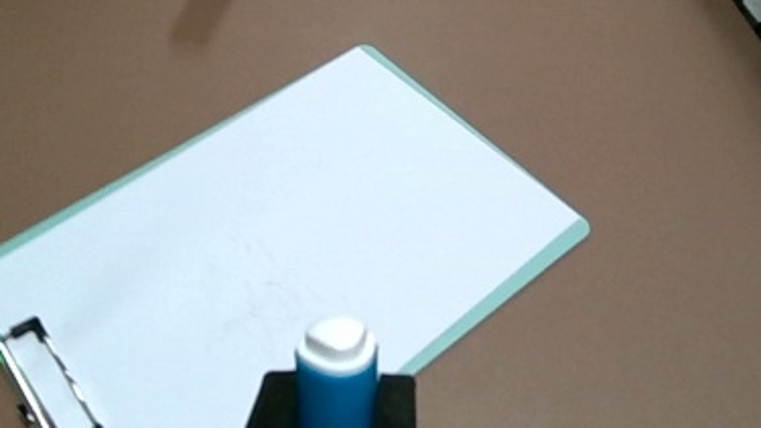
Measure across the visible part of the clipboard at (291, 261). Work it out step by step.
True size ≈ 30.8 cm
Endpoints: (22, 412), (494, 149)
Size in pixels = √((494 − 22)² + (412 − 149)²) = 540 px
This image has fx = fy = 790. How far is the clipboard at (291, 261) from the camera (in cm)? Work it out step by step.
Depth = focal length × true size ÷ size in pixels = 790 × 30.8 ÷ 540 = 45.1 cm
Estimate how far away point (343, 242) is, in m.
0.466
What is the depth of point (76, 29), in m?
0.606
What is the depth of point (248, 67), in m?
0.573
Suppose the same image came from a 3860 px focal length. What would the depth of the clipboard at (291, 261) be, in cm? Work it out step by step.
Depth = focal length × true size ÷ size in pixels = 3860 × 30.8 ÷ 540 = 220.2 cm
